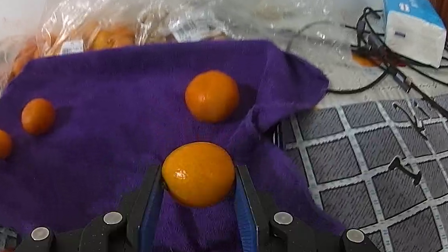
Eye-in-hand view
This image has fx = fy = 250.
Say whether the orange at <198, 173> appears up or down from the mandarin in the image.
A. down B. up
A
i need to know: does the mandarin go farther from the camera or closer to the camera when it's moved to the orange at <198, 173>?
A. closer B. farther
A
Is the width of the mandarin larger than 59 mm?
A. No B. Yes
A
